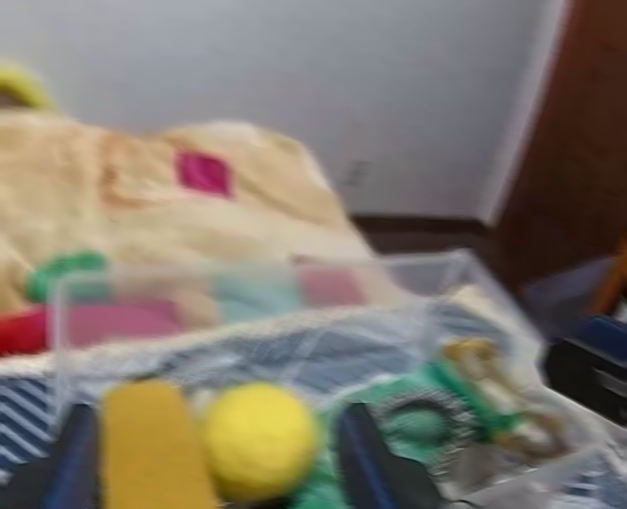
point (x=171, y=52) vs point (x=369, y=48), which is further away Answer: point (x=369, y=48)
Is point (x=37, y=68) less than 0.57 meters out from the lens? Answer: No
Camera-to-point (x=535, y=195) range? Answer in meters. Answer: 2.17
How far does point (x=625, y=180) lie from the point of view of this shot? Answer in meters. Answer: 1.75
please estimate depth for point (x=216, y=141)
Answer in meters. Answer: 0.79
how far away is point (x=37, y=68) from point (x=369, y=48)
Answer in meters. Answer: 1.07
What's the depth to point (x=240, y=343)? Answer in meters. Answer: 0.31
